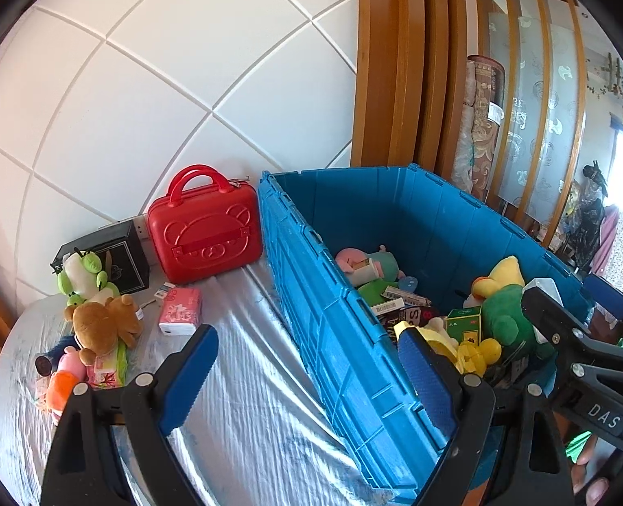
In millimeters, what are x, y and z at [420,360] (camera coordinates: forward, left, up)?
(87, -44, -42)

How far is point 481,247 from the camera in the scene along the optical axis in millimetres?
423

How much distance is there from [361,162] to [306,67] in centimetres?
34.3

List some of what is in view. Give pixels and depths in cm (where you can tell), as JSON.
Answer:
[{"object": "red bear-embossed case", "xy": [205, 229], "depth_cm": 55.9}, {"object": "green-white plush", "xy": [83, 275]}, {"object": "black box", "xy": [116, 257], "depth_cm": 50.3}, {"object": "brown bear plush", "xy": [103, 322], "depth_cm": 36.6}, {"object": "pink tissue pack", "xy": [181, 312], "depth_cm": 48.8}, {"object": "silver-white cloth", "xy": [246, 412], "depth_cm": 36.8}]

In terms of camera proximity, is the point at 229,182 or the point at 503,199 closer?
the point at 229,182

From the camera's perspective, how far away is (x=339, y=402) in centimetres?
22.8

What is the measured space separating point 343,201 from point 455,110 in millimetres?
652

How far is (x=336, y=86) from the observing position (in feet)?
2.172

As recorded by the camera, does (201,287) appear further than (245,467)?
Yes

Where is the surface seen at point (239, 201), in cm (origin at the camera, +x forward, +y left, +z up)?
(57.6, 17.3, 12.4)

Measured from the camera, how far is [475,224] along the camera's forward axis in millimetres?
430

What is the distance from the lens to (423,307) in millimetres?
356

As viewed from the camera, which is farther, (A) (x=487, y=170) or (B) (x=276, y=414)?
(A) (x=487, y=170)

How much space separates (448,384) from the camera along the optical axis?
0.223ft

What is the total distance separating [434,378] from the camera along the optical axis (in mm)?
74

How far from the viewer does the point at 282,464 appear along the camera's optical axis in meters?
0.292

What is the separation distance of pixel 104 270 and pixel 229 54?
64.8 centimetres

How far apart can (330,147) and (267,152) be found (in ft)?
0.715
